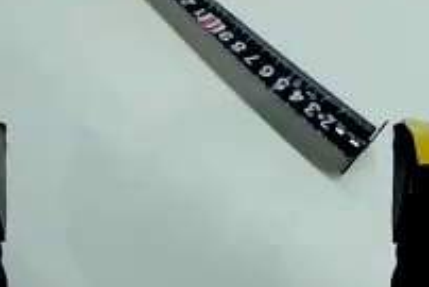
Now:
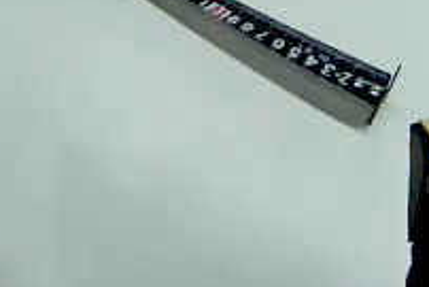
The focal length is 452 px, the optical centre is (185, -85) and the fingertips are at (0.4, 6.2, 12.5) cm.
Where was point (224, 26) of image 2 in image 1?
[214, 42]
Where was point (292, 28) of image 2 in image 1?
[283, 56]
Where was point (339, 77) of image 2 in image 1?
[321, 120]
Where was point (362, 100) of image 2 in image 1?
[339, 150]
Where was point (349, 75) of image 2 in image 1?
[332, 119]
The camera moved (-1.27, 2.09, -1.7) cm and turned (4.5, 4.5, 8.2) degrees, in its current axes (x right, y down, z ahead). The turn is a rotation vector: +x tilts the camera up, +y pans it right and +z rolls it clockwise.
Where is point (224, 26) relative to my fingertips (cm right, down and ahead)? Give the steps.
Same point in image 1: (214, 42)
Lens distortion: small
Corrected for the turn = (214, 42) rotated by (-4.5, -4.5, -8.2) degrees = (200, 78)
Parallax in y = 78 − 26 = 52 px
Pixels from centre = 78 − (-85) = 163 px
Depth = (focal length × move down − pixels from centre × move ahead) / parallax = (452 × 2.09 − 163 × (-1.7)) / 52 = (944.68 − (-277.1)) / 52 = 1221.78 / 52 = 23.5 cm
Right of the camera = (x − centre x) × depth / focal length = (224 − 185) × 23.5 / 452 = 2.0 cm
Down from the camera = (y − centre y) × depth / focal length = (26 − (-85)) × 23.5 / 452 = 5.8 cm
From the fingertips = (right, down, depth) − fingertips = (2.0, 5.8, 23.5) − (0.4, 6.2, 12.5) = (1.6, -0.4, 11.0) cm
Is that point where the fingertips would close? no
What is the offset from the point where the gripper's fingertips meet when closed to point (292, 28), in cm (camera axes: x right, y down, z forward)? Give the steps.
Same point in image 1: (283, 56)
Lens distortion: large, but it has little effect on this depth
Corrected for the turn = (283, 56) rotated by (-4.5, -4.5, -8.2) degrees = (270, 80)
Parallax in y = 80 − 28 = 52 px
Pixels from centre = 80 − (-85) = 165 px
Depth = (focal length × move down − pixels from centre × move ahead) / parallax = (452 × 2.09 − 165 × (-1.7)) / 52 = (944.68 − (-280.5)) / 52 = 1225.18 / 52 = 23.6 cm
Right of the camera ≈ 5.8 cm
Down from the camera ≈ 6.1 cm
From the fingertips = (right, down, depth) − fingertips = (5.8, 6.1, 23.6) − (0.4, 6.2, 12.5) = (5.4, -0.1, 11.1) cm
Is that point where the fingertips would close? no
